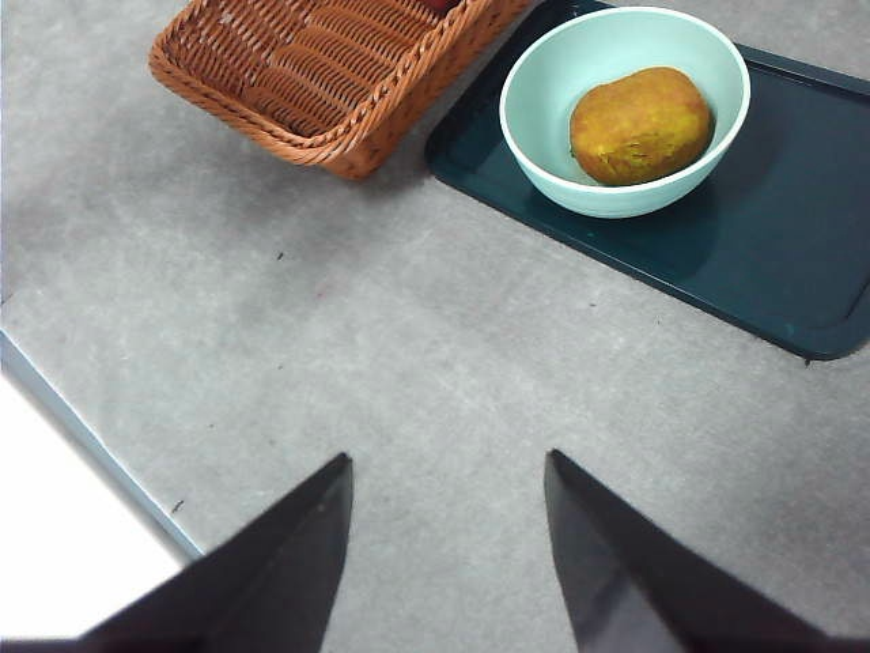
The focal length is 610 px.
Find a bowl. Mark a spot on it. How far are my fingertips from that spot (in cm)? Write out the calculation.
Where the fingertips would meet: pixel (450, 472), depth ≈ 12.3 cm
Bowl: pixel (596, 48), depth ≈ 34.3 cm
Ahead = object depth − fingertip depth = 34.3 − 12.3 = 22.0 cm
Right of the fingertips ≈ 8.3 cm
Down from the fingertips ≈ -18.4 cm
Distance = √(ahead² + right² + down²) = √(22.0² + 8.3² + (-18.4)²) = 29.9 cm
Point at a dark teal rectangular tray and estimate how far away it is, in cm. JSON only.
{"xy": [763, 248], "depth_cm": 31.4}
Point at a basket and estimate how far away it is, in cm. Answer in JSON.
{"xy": [324, 80], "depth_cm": 43.4}
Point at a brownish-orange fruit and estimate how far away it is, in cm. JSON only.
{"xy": [642, 125], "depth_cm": 31.0}
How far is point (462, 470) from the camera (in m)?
0.30
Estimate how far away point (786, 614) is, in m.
0.07
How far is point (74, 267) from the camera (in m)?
0.43
